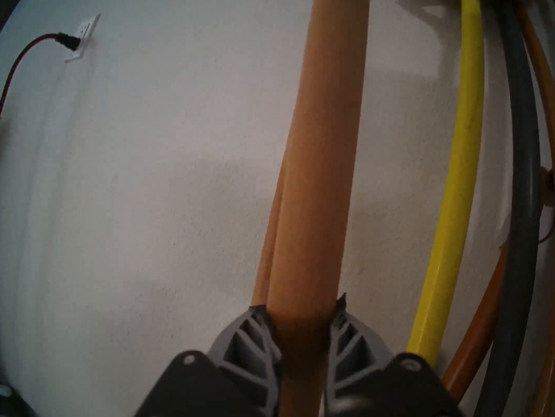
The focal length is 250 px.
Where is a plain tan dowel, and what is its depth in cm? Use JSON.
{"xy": [319, 159], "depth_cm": 9.6}
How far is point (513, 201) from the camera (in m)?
0.238
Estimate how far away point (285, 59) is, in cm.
33.8
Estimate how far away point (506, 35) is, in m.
0.238
